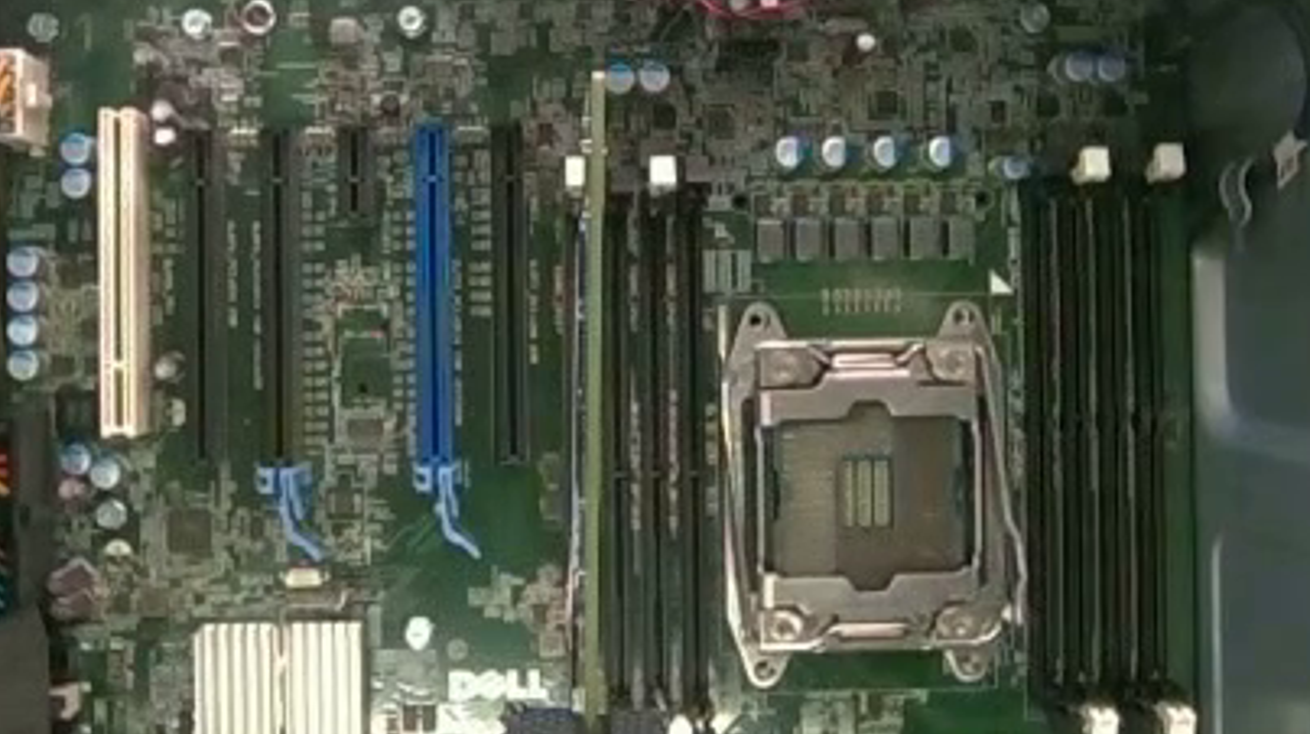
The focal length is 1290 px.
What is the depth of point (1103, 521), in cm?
34.5
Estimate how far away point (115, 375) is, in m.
0.333
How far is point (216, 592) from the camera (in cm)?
34.5
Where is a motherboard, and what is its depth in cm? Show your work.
Pixel: (560, 339)
Opposite edges: (61, 446), (1185, 407)
Apparent size = √((1185 - 61)² + (446 - 407)²) = 1125 px
Physical size ≈ 30.4 cm
Depth = focal length × physical size / apparent size = 1290 × 30.4 / 1125 = 34.9 cm
